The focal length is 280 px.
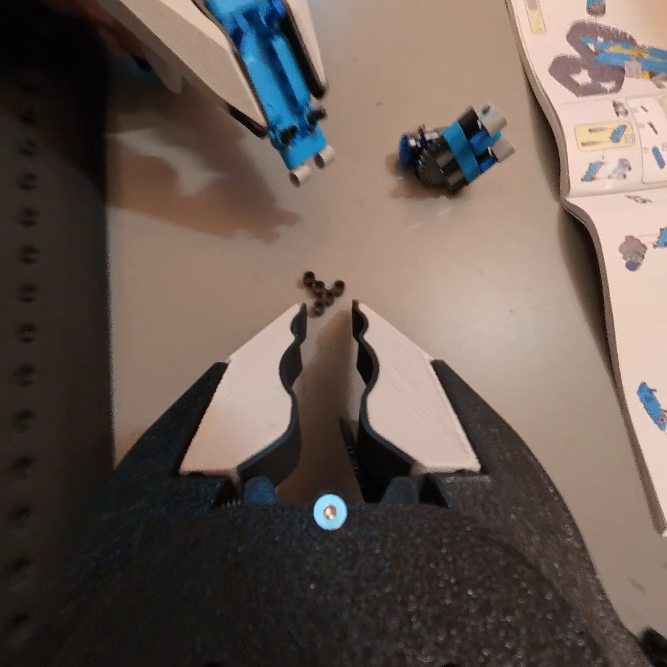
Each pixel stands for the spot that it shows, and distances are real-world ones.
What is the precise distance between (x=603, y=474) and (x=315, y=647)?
0.593 feet

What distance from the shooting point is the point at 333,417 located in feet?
0.504

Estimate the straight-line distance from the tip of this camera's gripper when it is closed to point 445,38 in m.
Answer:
0.209

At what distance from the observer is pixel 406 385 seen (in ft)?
0.276

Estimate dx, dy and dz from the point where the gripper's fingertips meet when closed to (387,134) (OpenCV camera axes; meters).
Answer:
(0.036, -0.115, 0.031)

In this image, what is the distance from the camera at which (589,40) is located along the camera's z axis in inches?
7.39

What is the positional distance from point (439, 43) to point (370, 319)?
0.712 feet

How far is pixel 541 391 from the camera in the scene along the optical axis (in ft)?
0.503

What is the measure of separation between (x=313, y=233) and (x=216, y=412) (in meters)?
0.129

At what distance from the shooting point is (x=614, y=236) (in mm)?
152

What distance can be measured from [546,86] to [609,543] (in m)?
0.265

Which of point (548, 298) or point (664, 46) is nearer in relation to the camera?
point (548, 298)

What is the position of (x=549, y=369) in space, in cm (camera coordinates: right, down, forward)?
(12.0, 2.0, 15.5)

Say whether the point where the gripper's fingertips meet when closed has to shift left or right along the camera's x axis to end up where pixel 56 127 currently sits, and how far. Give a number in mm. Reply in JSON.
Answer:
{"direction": "left", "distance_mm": 162}

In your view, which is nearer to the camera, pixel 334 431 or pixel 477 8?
pixel 334 431

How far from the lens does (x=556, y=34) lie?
19.0 centimetres

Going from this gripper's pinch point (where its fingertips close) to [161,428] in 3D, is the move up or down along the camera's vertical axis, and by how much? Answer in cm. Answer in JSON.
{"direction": "down", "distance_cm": 3.9}

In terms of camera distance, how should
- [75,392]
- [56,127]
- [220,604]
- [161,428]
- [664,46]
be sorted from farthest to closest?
1. [664,46]
2. [56,127]
3. [75,392]
4. [161,428]
5. [220,604]

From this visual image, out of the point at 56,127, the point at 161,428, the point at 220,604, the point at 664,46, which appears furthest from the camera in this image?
the point at 664,46

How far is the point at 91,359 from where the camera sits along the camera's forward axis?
151 millimetres

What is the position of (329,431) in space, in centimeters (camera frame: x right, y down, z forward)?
(-0.2, 5.4, 15.2)

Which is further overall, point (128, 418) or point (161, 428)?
point (128, 418)

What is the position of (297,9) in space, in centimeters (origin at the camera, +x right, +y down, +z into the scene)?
(-1.3, -11.9, 10.3)

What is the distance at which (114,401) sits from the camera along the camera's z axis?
157 mm

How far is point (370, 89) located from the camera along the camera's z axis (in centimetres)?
18.9

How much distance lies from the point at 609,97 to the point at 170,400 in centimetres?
31.9

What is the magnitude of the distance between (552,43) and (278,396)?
28.9 cm
